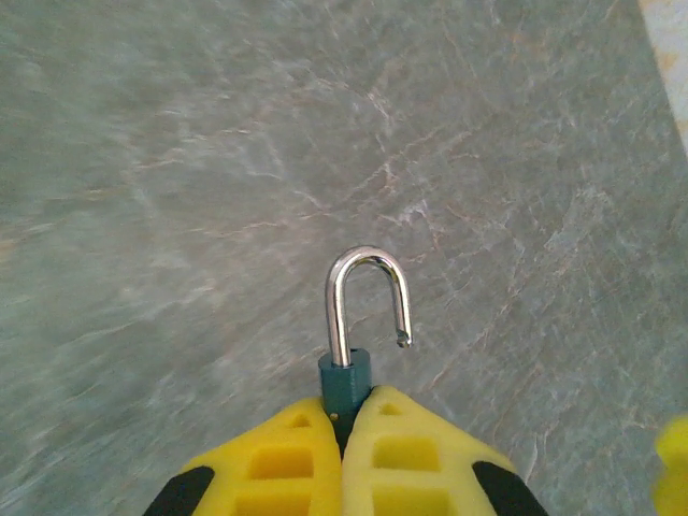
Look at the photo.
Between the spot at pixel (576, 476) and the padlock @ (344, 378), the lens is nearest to the padlock @ (344, 378).
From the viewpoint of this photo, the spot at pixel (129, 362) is 179 mm away.
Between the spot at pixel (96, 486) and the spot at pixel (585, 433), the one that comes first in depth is the spot at pixel (96, 486).
